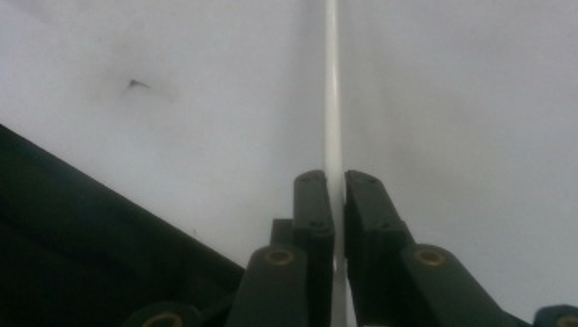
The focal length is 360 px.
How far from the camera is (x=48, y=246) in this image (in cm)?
15.6

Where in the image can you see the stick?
(332, 77)

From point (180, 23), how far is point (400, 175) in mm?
122

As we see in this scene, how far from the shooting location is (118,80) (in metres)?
0.16

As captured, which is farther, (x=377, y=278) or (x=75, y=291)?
(x=75, y=291)

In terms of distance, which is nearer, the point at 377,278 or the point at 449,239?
the point at 377,278

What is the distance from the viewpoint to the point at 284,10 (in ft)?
0.54

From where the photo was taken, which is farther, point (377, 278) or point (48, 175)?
point (48, 175)

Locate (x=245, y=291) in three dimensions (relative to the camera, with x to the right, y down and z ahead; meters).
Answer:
(-0.007, 0.022, 0.060)

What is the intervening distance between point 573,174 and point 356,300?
5.25 inches

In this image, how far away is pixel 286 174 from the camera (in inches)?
6.16

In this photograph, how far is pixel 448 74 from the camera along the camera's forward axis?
159mm

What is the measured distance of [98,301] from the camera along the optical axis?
151mm

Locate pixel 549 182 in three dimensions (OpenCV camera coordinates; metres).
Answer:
(0.115, 0.008, 0.151)

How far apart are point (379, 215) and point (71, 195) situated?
14.0 centimetres

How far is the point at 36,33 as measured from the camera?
168 mm

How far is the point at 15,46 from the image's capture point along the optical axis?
0.17m

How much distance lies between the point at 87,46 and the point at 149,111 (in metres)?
0.04
